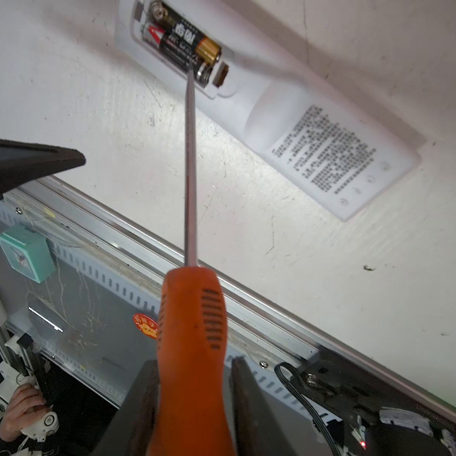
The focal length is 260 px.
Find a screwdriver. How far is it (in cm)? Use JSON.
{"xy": [191, 315], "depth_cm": 7.8}
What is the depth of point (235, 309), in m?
0.263
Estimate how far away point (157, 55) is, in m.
0.149
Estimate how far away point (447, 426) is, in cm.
19.5
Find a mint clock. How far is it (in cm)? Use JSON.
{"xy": [26, 253], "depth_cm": 32.4}
